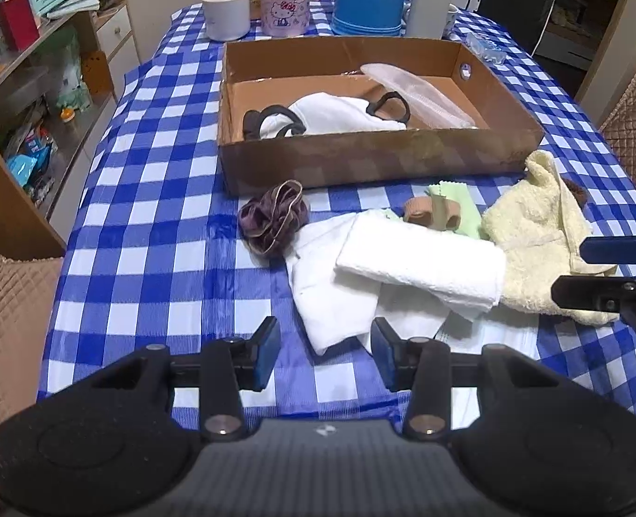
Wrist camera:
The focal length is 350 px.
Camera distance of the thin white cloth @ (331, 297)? Maybe 24.3cm.
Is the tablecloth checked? Yes, it's checked.
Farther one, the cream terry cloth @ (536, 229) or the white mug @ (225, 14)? The white mug is more distant.
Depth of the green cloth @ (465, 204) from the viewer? 30.4cm or so.
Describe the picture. A black two-fingered gripper faces a table with a blue and white checked cover, holding folded cloths, a dark scrunched hair tie and an open cardboard box, with cups behind it.
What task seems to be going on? A gripper seems to be sorting or packing cloth items on a table, perhaps into the box.
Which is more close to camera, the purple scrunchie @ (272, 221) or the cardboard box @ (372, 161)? The purple scrunchie is nearer the lens.
